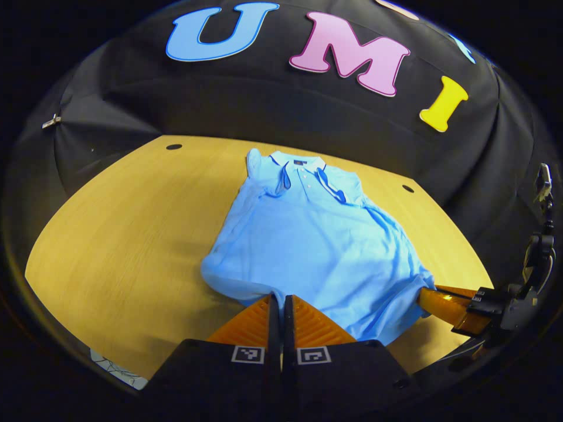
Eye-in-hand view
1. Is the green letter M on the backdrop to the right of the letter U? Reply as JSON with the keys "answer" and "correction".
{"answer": "yes, the M is to the right of the U", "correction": "the M is pink, not green"}
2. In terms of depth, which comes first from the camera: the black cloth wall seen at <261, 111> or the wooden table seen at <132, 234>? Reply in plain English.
Measured from the camera, the closer of the black cloth wall seen at <261, 111> and the wooden table seen at <132, 234> is the wooden table.
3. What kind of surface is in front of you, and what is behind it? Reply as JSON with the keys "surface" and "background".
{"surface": "light wooden table", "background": "black cloth"}
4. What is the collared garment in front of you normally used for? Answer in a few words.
Wearing on the upper body
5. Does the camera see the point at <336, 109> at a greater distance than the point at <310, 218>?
yep
